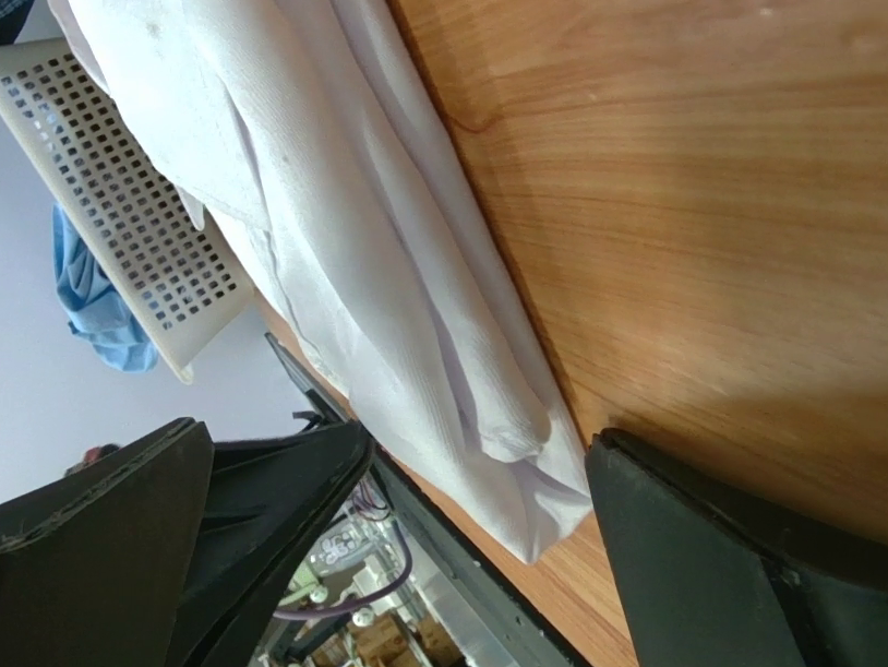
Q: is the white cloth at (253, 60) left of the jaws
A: Yes.
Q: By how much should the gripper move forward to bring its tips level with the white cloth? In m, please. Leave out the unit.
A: 0.031
